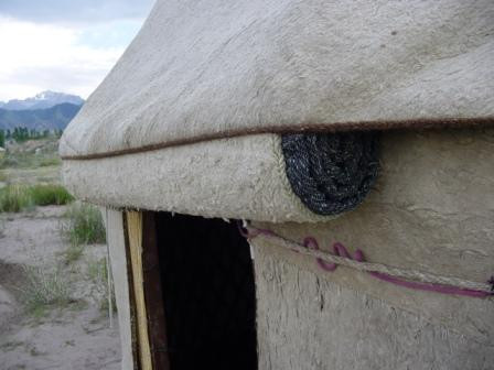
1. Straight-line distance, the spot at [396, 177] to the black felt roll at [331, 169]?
0.20 m
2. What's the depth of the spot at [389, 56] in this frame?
2.09 m
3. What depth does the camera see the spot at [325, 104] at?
2.02 m
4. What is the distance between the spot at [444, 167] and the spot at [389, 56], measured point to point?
0.29 m
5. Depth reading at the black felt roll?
2.13 m
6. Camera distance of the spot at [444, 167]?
2.11 m
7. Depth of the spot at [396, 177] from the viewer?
2.23 m
